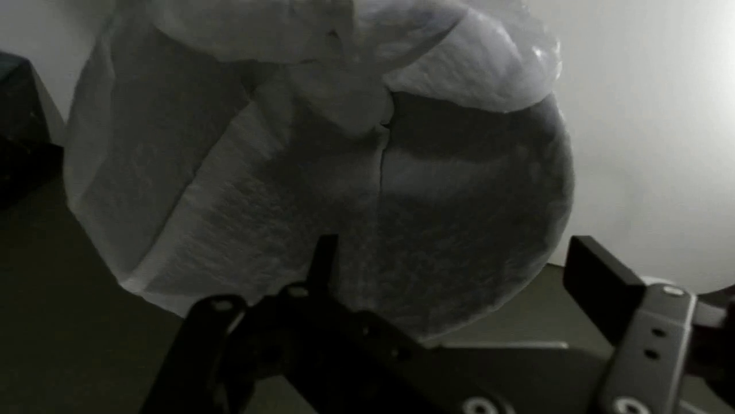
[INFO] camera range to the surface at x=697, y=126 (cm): 53
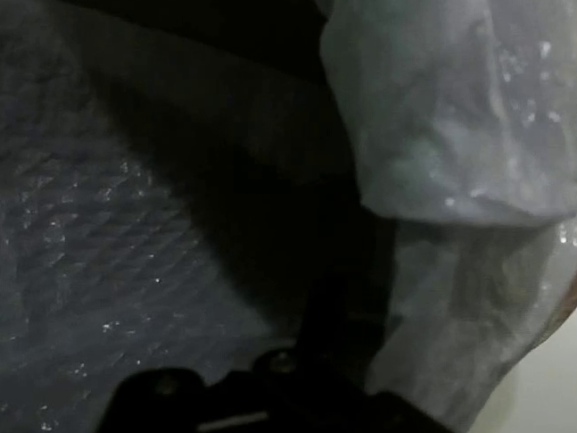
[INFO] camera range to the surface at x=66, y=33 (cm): 33
